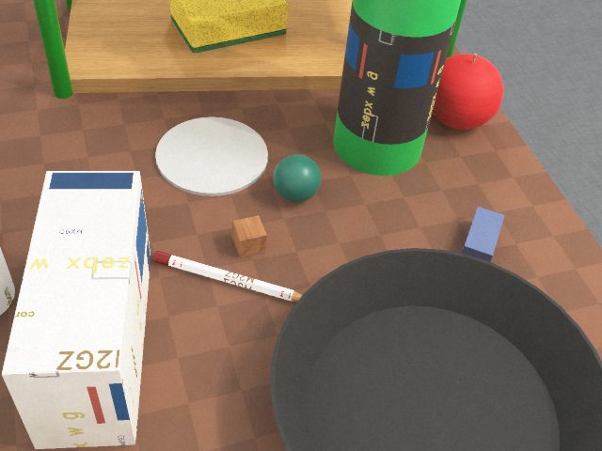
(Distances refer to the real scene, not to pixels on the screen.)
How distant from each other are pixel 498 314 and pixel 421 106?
0.636 ft

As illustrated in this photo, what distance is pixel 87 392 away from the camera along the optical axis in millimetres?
452

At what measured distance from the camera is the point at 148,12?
2.705 ft

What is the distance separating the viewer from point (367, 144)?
678 mm

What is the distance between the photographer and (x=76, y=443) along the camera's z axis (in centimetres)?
50.1

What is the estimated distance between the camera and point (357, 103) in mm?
654

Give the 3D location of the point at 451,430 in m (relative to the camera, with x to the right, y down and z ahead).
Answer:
(0.108, 0.147, 0.528)

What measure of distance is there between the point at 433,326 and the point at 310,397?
0.118 meters

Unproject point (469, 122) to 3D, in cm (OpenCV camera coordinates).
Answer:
(16.6, -10.1, 72.4)

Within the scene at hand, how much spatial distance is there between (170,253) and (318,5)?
1.274ft

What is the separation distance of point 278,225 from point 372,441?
0.213 metres

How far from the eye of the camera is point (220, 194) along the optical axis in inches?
26.35

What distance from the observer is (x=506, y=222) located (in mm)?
674

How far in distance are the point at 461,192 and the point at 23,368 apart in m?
0.424

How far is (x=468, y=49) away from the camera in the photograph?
6.366 ft

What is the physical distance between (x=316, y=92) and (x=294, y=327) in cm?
32.4

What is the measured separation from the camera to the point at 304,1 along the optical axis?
86.3cm

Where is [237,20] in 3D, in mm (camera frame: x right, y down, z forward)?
(-66, -214, 774)
